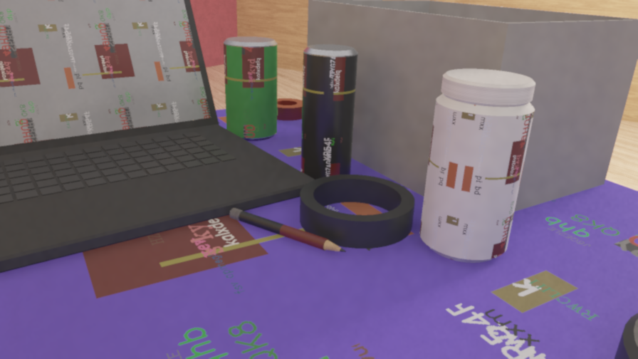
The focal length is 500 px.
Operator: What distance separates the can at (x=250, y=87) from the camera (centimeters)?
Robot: 61.1 cm
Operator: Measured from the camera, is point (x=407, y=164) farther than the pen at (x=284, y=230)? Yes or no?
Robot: yes
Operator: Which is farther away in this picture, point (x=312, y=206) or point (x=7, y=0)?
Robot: point (x=7, y=0)
